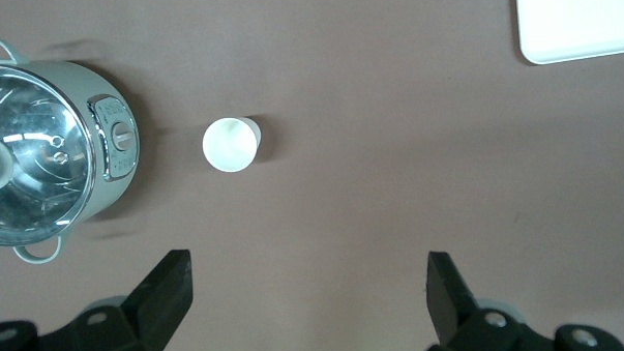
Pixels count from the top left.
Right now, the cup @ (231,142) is 429 mm from the gripper tips.
